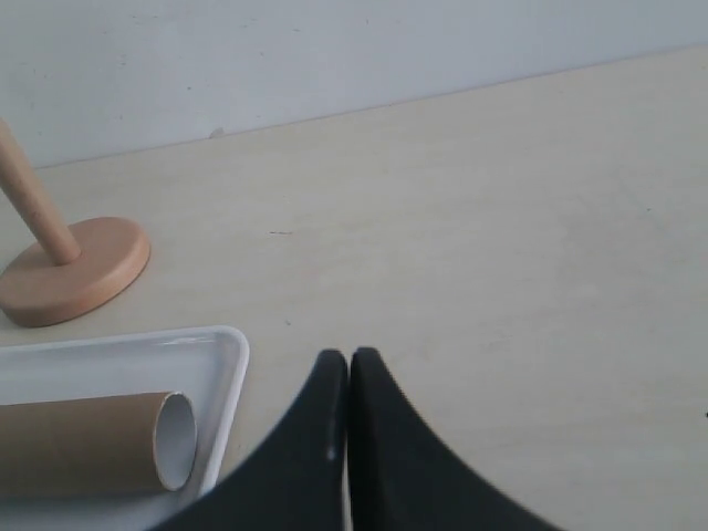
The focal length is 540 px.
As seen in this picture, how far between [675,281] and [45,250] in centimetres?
48.8

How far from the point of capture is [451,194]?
0.49 meters

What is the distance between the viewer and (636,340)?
0.33 m

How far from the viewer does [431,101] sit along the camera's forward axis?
0.66 metres

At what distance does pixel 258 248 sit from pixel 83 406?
8.26 inches

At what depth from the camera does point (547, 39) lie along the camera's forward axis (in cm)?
62.6

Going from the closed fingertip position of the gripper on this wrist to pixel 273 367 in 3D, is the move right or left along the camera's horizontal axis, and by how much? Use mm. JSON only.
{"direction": "left", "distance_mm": 52}

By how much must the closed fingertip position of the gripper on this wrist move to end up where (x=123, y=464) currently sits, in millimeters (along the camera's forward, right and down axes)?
(159, -116, 80)

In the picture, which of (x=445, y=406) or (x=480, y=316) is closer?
(x=445, y=406)

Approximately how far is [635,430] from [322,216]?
306 mm

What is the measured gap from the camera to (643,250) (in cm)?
38.4

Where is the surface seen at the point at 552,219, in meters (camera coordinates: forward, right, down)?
(0.431, 0.158, -0.019)

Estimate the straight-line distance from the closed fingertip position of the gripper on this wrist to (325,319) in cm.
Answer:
27.4

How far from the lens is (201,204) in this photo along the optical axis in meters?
0.57

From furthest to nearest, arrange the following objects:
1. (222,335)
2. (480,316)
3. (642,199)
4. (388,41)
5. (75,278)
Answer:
1. (388,41)
2. (75,278)
3. (642,199)
4. (222,335)
5. (480,316)

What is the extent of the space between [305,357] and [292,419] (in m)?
0.28

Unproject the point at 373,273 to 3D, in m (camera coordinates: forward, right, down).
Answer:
(0.422, 0.016, 0.024)

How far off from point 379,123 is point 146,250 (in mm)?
301

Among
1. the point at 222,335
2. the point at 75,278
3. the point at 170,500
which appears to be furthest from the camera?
the point at 75,278

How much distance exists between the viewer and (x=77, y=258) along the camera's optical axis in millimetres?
488

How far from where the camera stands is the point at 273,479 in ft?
0.23

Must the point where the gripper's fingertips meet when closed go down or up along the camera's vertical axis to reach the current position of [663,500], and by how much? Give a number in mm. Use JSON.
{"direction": "down", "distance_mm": 86}

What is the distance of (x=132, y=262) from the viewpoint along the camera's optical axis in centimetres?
47.7

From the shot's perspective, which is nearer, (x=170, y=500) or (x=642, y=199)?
(x=170, y=500)

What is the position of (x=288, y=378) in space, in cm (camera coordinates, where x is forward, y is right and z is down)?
(35.4, -4.2, 8.8)

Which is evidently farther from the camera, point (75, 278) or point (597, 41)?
point (597, 41)

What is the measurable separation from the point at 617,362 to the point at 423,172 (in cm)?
26.9
